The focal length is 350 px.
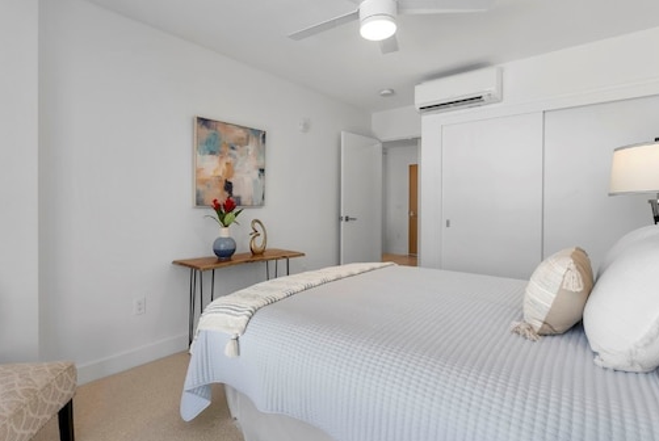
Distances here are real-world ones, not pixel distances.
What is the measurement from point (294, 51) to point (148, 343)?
2517mm

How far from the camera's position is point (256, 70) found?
127 inches

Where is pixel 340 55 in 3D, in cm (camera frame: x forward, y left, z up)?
(294, -9, 140)

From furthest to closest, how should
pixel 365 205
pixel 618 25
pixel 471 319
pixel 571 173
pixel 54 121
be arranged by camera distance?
1. pixel 365 205
2. pixel 571 173
3. pixel 618 25
4. pixel 54 121
5. pixel 471 319

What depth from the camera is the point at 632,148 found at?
1.89m

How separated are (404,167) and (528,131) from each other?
11.1 ft

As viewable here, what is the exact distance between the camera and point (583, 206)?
117 inches

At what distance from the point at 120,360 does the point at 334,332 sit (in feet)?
6.21

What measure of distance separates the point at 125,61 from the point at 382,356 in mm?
2491

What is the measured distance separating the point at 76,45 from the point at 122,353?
202 cm

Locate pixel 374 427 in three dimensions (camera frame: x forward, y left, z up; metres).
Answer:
(1.06, -0.13, -0.60)

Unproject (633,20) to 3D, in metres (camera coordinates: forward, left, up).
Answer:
(2.47, -2.12, 1.40)

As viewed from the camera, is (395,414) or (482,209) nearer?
(395,414)

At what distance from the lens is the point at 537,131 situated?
3.15 m

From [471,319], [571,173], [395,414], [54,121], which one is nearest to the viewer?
[395,414]

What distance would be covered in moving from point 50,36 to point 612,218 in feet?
13.6

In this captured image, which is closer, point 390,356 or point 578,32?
point 390,356

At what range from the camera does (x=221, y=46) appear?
9.09 ft

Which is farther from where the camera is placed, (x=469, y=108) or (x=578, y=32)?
(x=469, y=108)

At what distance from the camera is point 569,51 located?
2926mm

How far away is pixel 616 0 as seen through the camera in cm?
222

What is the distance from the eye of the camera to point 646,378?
944mm

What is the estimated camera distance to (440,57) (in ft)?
9.82
